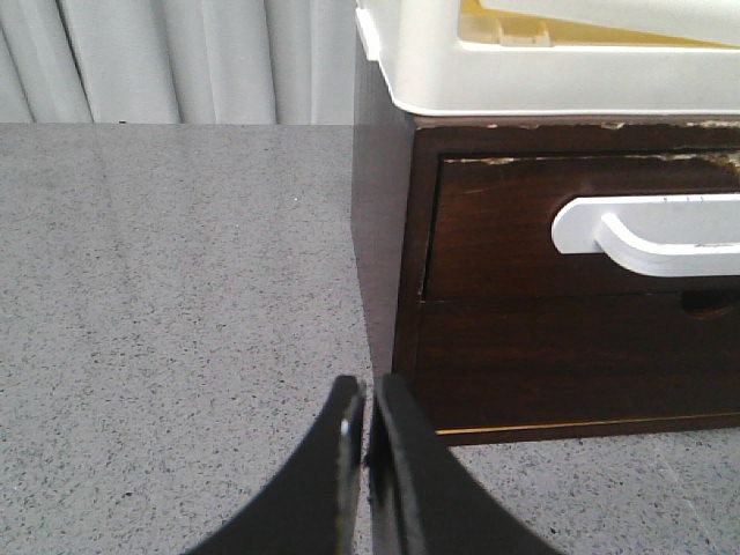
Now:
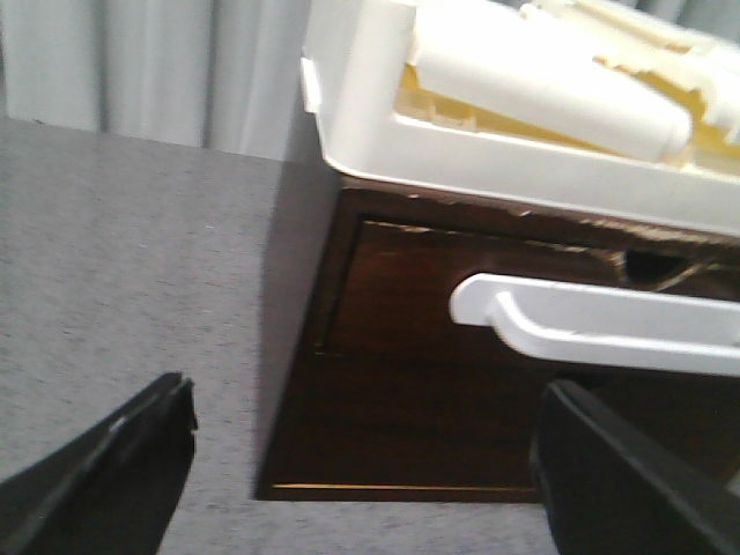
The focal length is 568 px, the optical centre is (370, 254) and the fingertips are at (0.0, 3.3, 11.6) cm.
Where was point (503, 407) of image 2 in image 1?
[626, 335]
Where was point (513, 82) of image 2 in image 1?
out of view
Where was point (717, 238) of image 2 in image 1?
out of view
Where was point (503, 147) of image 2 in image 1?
[584, 58]
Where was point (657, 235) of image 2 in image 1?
out of view
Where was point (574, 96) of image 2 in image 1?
out of view
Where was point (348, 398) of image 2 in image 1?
[459, 343]
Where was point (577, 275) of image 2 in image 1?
[691, 185]
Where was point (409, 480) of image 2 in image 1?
[540, 419]
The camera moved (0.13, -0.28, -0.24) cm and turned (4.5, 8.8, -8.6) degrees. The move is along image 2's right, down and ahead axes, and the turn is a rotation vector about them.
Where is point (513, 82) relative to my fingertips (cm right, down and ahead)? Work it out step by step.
In image 1: out of view, so can't triangulate
Depth by eye ≈ 23.9 cm
Right of the camera = (x - centre x) × depth / focal length = (513 - 370) × 23.9 / 568 = 6.0 cm
Down from the camera = (y - centre y) × depth / focal length = (82 - 254) × 23.9 / 568 = -7.2 cm
From the fingertips = (right, down, depth) - fingertips = (6.0, -7.2, 23.9) - (0.0, 3.3, 11.6) = (6.0, -10.5, 12.3) cm
Between the fingers? no
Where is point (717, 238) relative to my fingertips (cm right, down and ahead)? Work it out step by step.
In image 1: out of view, so can't triangulate
Depth by eye ≈ 29.3 cm
Right of the camera ≈ 17.6 cm
Down from the camera ≈ -0.8 cm
From the fingertips = (right, down, depth) - fingertips = (17.6, -0.8, 29.3) - (0.0, 3.3, 11.6) = (17.6, -4.1, 17.7) cm
Between the fingers? no
